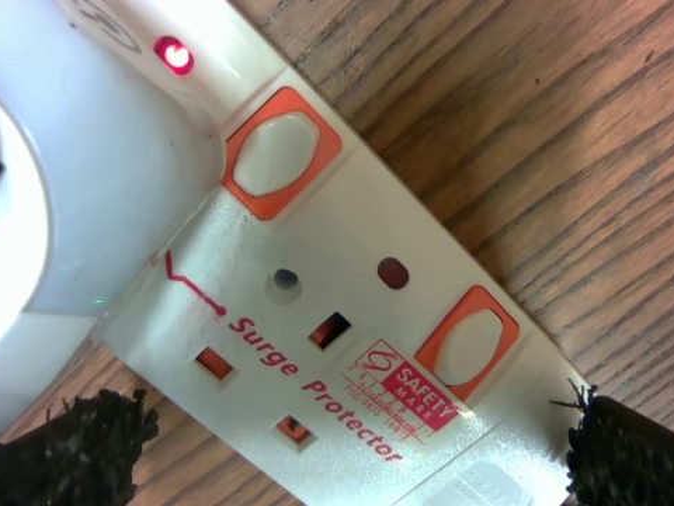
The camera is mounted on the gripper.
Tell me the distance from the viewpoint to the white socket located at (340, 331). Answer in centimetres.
about 9.0 cm
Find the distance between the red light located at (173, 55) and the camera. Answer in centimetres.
about 7.7 cm
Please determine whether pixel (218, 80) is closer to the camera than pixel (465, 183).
yes
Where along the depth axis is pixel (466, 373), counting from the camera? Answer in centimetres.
about 9.3 cm
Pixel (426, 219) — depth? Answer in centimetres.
about 8.9 cm
